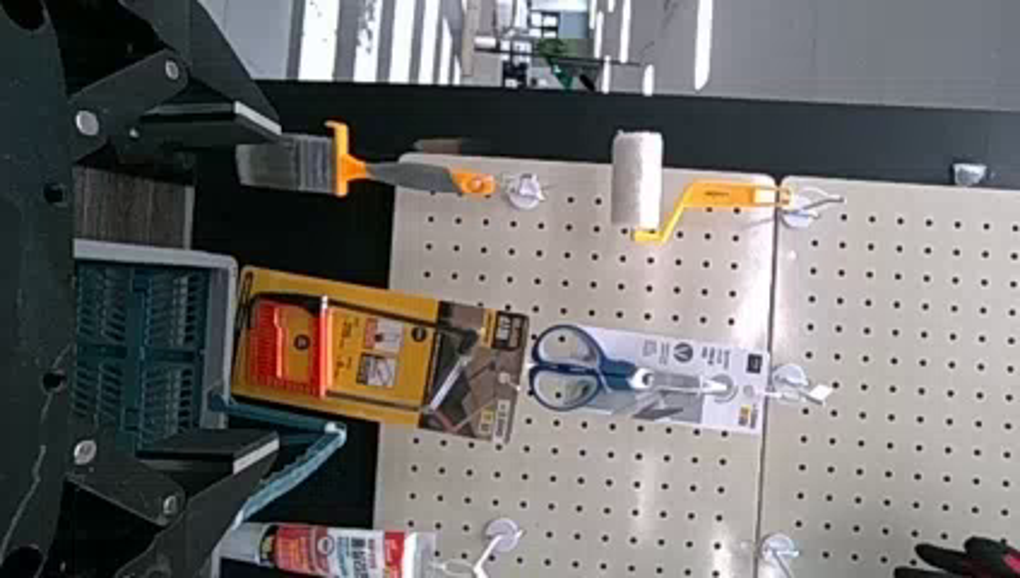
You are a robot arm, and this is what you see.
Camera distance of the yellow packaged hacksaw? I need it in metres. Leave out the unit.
0.483

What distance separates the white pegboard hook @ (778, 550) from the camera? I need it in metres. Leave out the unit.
0.526

